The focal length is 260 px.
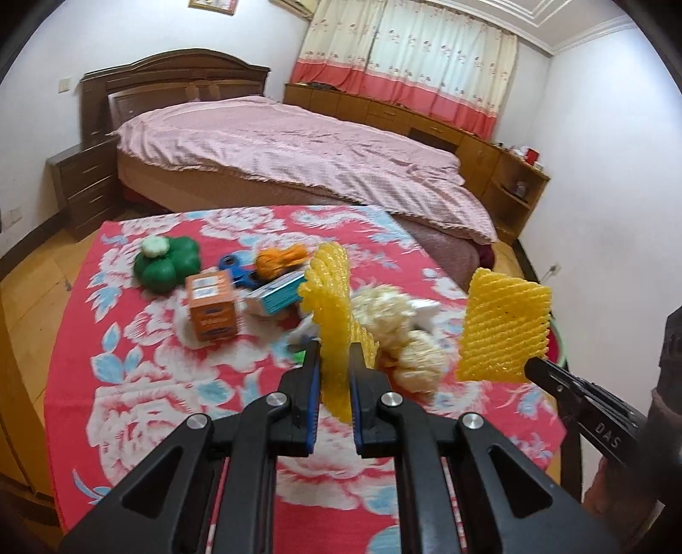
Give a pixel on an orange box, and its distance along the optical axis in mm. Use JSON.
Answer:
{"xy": [211, 307], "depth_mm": 207}

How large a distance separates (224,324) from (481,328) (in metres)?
0.218

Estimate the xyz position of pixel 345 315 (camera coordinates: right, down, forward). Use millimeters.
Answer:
(3, 13, 106)

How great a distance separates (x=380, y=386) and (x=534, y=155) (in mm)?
3015

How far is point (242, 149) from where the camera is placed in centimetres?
90.4

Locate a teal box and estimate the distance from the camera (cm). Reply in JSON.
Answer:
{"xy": [277, 294], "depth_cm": 24.1}

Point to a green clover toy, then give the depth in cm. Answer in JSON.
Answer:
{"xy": [166, 262], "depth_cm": 25.7}

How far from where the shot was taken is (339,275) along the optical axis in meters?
0.121

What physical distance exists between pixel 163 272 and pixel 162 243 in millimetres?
41

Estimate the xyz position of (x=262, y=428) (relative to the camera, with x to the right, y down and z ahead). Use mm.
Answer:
(-20, 40, 62)

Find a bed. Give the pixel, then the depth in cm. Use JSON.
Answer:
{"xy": [277, 158], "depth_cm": 87.5}

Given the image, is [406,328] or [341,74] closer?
[406,328]

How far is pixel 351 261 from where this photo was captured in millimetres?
379

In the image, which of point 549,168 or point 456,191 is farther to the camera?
point 549,168

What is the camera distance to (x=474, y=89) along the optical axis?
219.9cm

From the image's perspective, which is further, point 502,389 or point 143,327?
point 502,389

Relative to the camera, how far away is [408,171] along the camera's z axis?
1015 millimetres

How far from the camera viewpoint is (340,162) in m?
0.880

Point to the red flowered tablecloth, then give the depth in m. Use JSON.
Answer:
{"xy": [141, 384], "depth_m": 0.175}

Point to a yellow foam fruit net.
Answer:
(330, 307)

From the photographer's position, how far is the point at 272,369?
0.746 ft

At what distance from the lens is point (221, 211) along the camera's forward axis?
0.409 metres

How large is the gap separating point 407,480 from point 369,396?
0.114 feet
